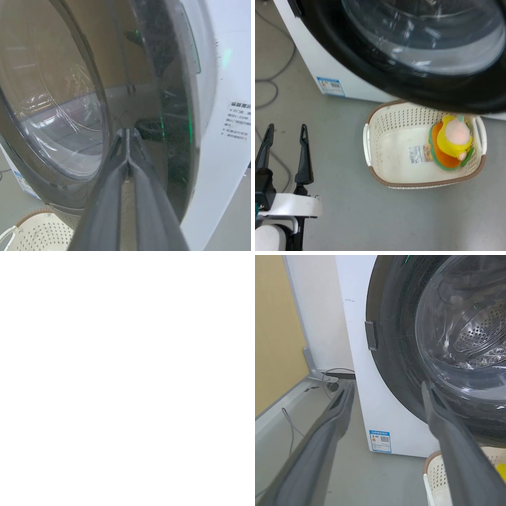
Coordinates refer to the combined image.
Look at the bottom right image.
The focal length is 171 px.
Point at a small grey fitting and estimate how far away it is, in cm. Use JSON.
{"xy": [371, 335], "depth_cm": 35.6}
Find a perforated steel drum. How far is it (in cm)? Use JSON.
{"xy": [483, 332], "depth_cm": 39.3}
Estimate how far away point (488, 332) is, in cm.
39.1
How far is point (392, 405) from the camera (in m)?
0.491
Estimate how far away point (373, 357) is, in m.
0.391
